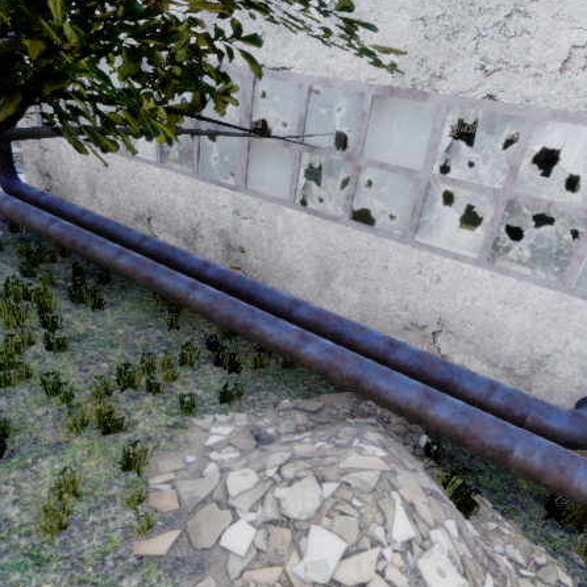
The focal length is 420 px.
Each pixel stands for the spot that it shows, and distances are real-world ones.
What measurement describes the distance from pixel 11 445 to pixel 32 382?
55.3 inches

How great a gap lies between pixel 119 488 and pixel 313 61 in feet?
24.7

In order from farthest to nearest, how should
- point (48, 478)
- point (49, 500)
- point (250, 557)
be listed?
point (48, 478) > point (49, 500) > point (250, 557)

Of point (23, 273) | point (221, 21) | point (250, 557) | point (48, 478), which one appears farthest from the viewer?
point (23, 273)

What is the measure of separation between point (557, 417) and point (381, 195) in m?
5.61

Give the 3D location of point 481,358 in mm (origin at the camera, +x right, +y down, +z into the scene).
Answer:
(3381, 1177, 7470)

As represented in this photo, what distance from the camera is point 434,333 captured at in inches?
308

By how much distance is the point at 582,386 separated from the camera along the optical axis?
6.66 m

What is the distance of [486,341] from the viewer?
7330 millimetres

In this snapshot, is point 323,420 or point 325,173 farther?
point 325,173

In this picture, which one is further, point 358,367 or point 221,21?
point 221,21

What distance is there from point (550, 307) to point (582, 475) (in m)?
2.60

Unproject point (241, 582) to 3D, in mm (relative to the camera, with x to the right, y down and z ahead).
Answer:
(-537, 3012, 4353)

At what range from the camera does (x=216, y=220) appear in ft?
33.2

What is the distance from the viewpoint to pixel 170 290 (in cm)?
837

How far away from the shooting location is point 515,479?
21.2 feet

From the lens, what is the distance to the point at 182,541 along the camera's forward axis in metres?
4.95

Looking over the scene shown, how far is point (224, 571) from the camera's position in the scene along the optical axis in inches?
178

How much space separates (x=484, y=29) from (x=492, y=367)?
5.36 m

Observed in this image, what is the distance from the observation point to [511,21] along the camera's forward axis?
5864mm

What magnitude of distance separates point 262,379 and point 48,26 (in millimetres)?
6424

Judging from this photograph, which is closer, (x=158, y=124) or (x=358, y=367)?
(x=158, y=124)

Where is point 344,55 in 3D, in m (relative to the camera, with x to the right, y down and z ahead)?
(0.88, -4.09, 7.31)
